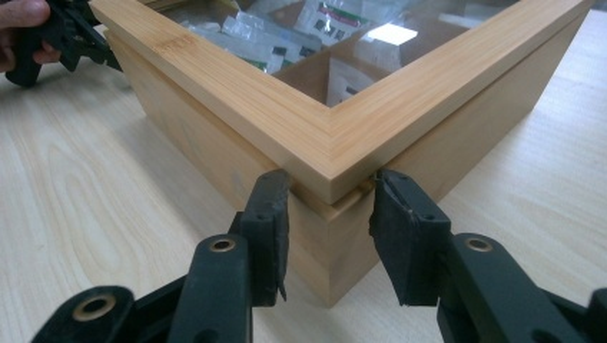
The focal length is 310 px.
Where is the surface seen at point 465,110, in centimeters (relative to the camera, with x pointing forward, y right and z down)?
(12.1, 6.4, -2.4)

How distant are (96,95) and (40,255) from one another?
0.592ft

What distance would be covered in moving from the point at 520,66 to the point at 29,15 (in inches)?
14.09

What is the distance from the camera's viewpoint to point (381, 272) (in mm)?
160

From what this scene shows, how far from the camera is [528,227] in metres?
0.172

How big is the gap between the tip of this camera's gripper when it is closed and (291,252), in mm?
45

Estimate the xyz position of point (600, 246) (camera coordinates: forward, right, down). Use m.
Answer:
(0.162, 0.156, 0.040)

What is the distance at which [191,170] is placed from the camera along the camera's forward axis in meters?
0.220

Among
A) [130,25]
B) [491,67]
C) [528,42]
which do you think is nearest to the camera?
[491,67]

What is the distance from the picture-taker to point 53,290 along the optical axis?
0.165 metres

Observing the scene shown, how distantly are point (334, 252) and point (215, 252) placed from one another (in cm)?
4.4

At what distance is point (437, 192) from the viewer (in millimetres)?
173

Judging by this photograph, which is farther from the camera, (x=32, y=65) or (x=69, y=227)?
(x=32, y=65)

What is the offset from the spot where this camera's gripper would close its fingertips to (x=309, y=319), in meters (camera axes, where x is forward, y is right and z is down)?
(0.034, -0.006, 0.063)

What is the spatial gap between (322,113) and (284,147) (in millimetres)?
18

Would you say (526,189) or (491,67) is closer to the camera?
(491,67)

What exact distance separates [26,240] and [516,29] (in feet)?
0.955

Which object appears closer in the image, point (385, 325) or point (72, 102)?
point (385, 325)

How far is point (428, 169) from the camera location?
13.3 centimetres

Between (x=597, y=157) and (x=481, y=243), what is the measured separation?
0.211m

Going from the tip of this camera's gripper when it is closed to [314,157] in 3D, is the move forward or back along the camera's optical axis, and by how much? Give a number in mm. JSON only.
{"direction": "back", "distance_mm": 31}

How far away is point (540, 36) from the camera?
0.145 m

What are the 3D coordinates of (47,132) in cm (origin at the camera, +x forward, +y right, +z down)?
(26.6, -22.0, -3.4)

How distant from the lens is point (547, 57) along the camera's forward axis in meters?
0.186

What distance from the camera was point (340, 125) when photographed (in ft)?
0.294

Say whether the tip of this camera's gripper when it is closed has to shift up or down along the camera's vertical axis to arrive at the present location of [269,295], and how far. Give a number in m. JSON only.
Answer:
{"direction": "down", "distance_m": 0.023}

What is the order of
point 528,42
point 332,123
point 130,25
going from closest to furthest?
point 332,123
point 528,42
point 130,25
